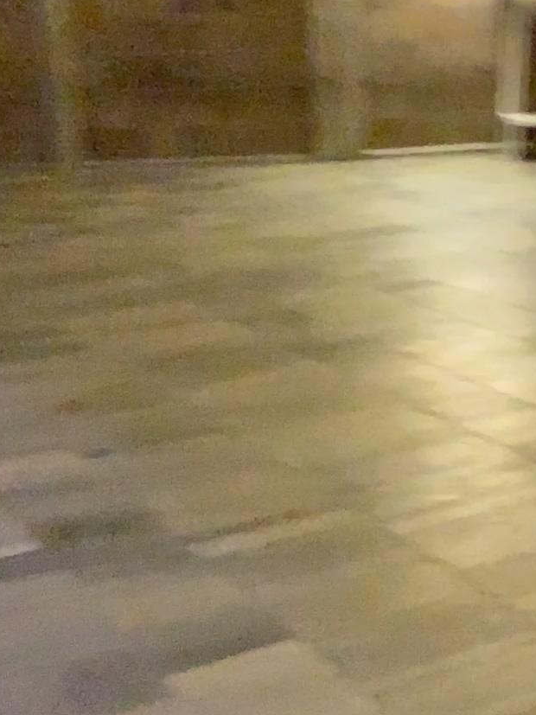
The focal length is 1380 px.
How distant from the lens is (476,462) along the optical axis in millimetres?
3770

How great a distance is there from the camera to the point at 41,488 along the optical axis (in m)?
3.81

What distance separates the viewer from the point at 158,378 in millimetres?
4727

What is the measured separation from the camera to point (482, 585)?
3046mm

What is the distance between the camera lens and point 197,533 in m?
3.43

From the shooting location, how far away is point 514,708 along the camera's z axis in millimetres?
2536
